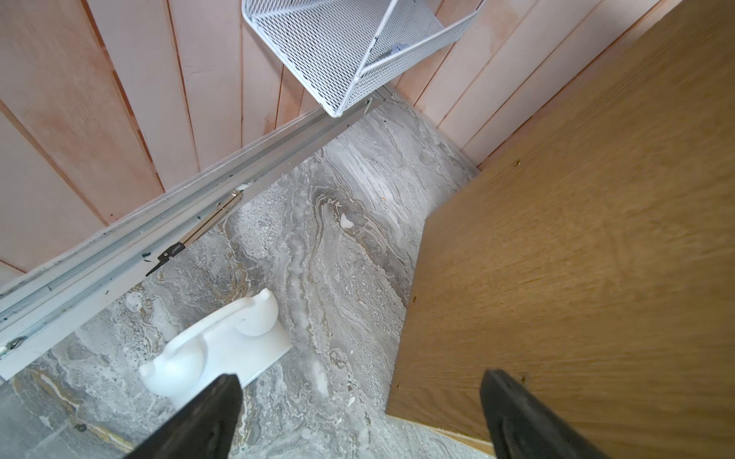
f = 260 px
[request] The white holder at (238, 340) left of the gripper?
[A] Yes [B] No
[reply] A
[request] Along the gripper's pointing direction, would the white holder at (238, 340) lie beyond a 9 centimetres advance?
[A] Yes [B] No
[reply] B
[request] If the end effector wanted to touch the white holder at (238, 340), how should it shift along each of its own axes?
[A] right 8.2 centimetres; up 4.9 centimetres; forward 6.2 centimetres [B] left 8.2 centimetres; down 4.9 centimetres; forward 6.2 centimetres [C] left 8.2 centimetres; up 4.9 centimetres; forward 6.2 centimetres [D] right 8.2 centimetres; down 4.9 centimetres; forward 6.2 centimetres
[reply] B
